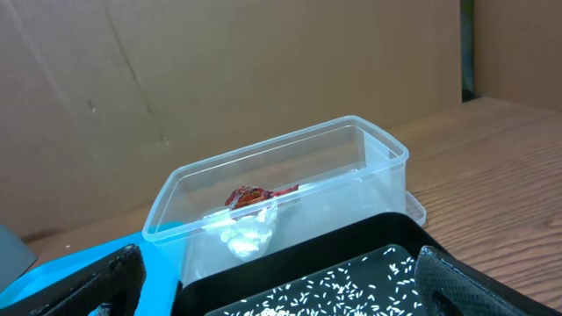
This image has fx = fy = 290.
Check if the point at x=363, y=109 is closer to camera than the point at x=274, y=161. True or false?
False.

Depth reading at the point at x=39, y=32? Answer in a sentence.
It's 0.493 m away.

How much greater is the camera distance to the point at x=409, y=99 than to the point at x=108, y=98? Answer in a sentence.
The point at x=409, y=99 is 0.091 m farther back.

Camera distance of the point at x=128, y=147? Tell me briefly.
Estimated at 0.587 m.

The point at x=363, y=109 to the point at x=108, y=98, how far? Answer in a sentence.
I get 0.524 m.

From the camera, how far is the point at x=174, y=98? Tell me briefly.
Roughly 0.566 m.

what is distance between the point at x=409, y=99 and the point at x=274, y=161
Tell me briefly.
Around 0.364 m.

